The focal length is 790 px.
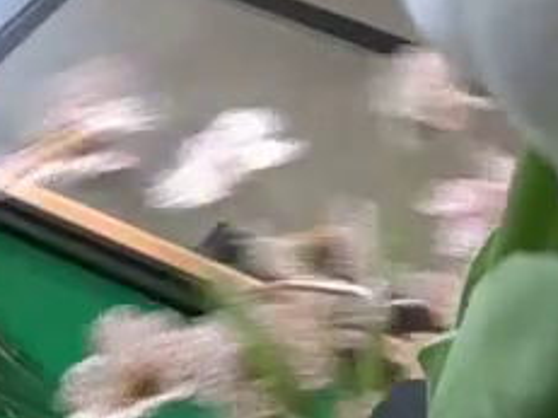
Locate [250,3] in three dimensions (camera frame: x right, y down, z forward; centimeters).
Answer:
(-6.0, -49.0, 197.1)

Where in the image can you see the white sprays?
(163,353)

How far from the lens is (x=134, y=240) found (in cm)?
52.9

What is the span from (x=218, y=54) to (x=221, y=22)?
0.345ft

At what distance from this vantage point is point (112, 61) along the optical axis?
6.184ft

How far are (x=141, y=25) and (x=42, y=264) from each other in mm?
1494

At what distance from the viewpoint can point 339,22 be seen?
1906 mm

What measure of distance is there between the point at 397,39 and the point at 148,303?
146.5 centimetres

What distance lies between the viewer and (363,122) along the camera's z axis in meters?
1.731

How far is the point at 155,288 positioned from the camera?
0.509m

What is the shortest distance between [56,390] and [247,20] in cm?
155.3

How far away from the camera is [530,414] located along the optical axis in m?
0.070

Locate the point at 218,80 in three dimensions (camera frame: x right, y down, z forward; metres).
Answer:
(-0.127, -0.283, 1.830)

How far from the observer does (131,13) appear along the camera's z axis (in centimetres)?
197.2

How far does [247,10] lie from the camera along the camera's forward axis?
195.5cm
